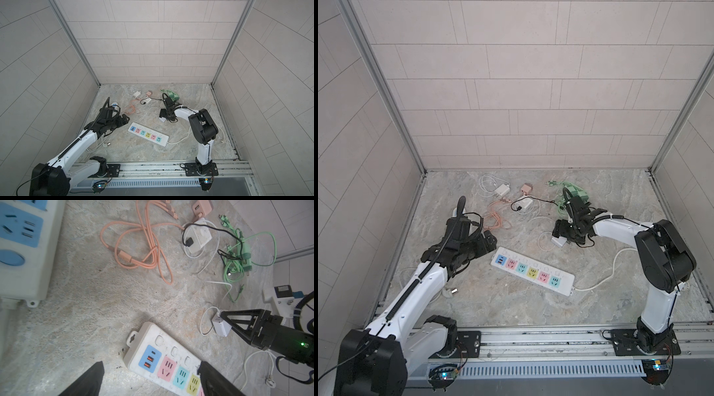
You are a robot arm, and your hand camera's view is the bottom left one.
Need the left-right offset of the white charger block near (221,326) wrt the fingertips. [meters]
right by 0.195

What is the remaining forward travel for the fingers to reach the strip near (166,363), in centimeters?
7.3

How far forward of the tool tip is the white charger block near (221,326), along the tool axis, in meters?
0.182

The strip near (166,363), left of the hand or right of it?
right

